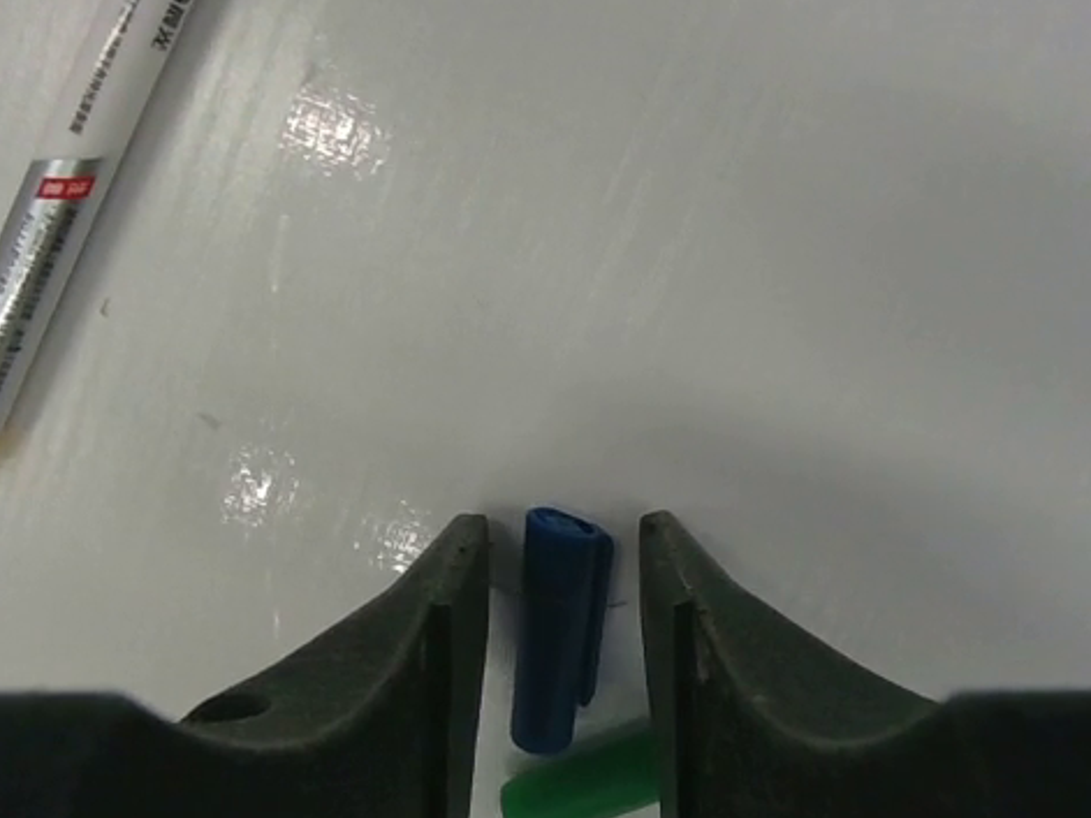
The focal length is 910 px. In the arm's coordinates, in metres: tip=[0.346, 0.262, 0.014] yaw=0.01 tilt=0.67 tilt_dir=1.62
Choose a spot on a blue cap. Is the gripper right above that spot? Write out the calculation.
Blue cap: pixel (566, 550)
Going straight down, the gripper lands at: (561, 530)
Offset right in the picture ~ 0.001 m
Offset up in the picture ~ -0.002 m
Picture right, in the arm's axes = (cos(yaw), sin(yaw)) = (cos(0.01), sin(0.01)) = (1.000, 0.010)
Picture up, in the arm's axes = (-sin(yaw), cos(yaw)) = (-0.010, 1.000)
Move = offset right * picture right + offset up * picture up = 0.001 * (1.000, 0.010) + (-0.002) * (-0.010, 1.000) = (0.001, -0.002) m
New position = tip + move = (0.346, 0.262) + (0.001, -0.002) = (0.347, 0.260) m
Distance to move = sqrt(0.001**2 + (-0.002)**2) = 0.002 m
Lined up (within 0.02 m)? 0.002 < 0.02, so yes
